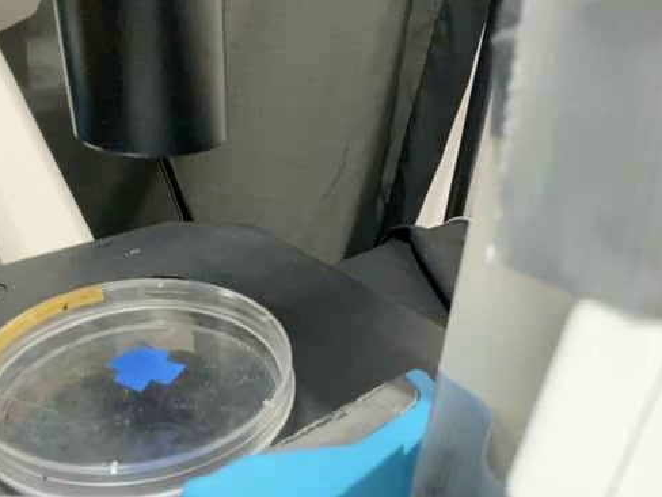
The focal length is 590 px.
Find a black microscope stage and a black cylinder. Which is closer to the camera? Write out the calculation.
Black microscope stage: pixel (349, 314), depth ≈ 25.5 cm
Black cylinder: pixel (143, 69), depth ≈ 16.0 cm
Compare the depths: 16.0 < 25.5
Closer: black cylinder
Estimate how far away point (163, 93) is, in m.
0.164
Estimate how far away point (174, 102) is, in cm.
16.6
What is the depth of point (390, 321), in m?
0.253
